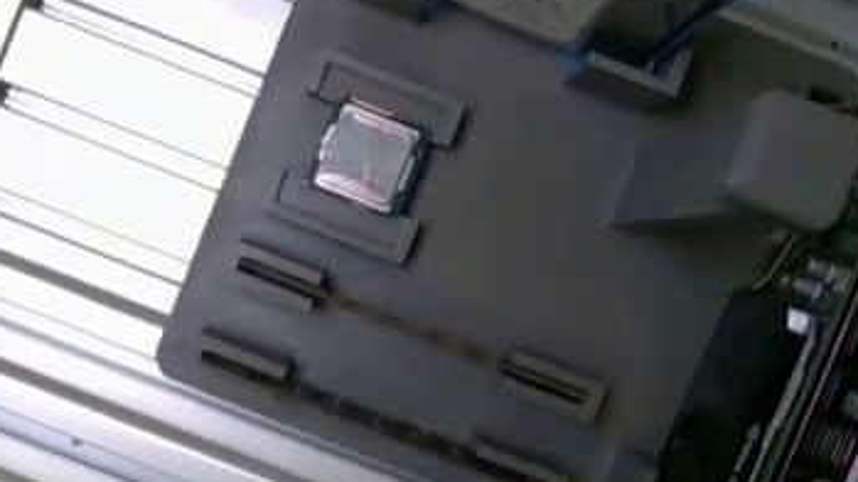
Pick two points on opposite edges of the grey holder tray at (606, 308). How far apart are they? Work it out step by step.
Physical span ≈ 16.9 cm
Edge pixels: (396, 470), (567, 59)
Apparent span = √((567 − 396)² + (470 − 59)²) = 445 px
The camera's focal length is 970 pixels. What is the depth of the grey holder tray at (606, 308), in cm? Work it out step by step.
Distance = focal length × physical span / apparent span = 970 × 16.9 / 445 = 36.8 cm
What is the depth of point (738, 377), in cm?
31.4
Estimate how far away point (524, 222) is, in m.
0.37
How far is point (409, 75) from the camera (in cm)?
36.8
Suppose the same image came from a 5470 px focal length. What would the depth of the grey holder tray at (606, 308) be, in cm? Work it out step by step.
Distance = focal length × physical span / apparent span = 5470 × 16.9 / 445 = 207.7 cm
